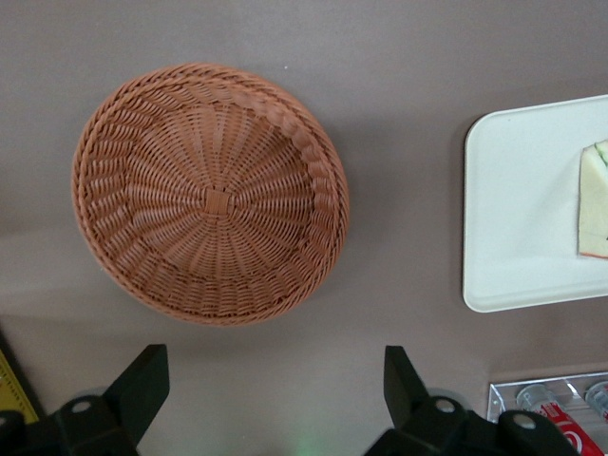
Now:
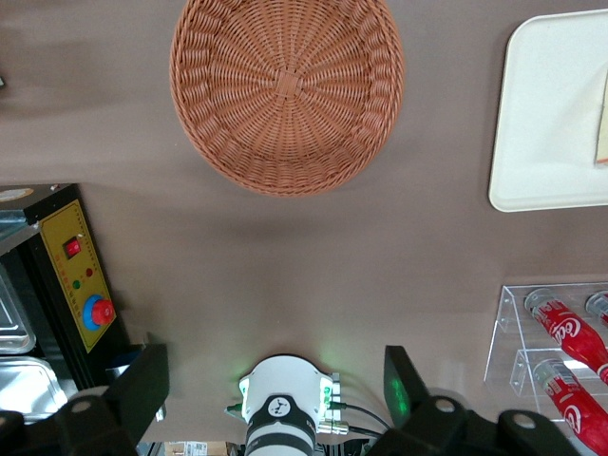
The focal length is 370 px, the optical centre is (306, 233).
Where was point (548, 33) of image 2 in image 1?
[509, 127]
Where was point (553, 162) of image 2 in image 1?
[531, 257]
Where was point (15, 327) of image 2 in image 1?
out of view
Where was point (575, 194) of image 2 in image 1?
[559, 286]
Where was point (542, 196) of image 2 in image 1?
[524, 291]
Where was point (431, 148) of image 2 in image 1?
[393, 252]
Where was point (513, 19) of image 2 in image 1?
[468, 116]
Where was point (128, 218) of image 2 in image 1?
[58, 347]
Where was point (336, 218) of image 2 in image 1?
[294, 330]
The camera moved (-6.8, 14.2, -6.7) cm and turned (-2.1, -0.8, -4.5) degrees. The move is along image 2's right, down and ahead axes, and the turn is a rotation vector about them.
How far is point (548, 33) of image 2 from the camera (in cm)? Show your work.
In image 1: (509, 127)
Lens distortion: small
Corrected for the turn = (509, 127) rotated by (2.1, 0.8, 4.5) degrees = (526, 128)
Disparity in y = 128 - 33 = 95 px
Pixels from centre = 128 - 233 = -105 px
Depth = (focal length × move down - pixels from centre × move ahead) / disparity = (370 × 14.2 - (-105) × (-6.7)) / 95 = (5254 - 703.5) / 95 = 4550.5 / 95 = 47.9 cm
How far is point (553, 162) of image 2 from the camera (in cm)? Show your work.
In image 1: (531, 257)
Lens distortion: small
Corrected for the turn = (531, 257) rotated by (2.1, 0.8, 4.5) degrees = (535, 261)
Disparity in y = 261 - 162 = 99 px
Pixels from centre = 261 - 233 = 28 px
Depth = (focal length × move down - pixels from centre × move ahead) / disparity = (370 × 14.2 - 28 × (-6.7)) / 99 = (5254 - (-187.6)) / 99 = 5441.6 / 99 = 55.0 cm
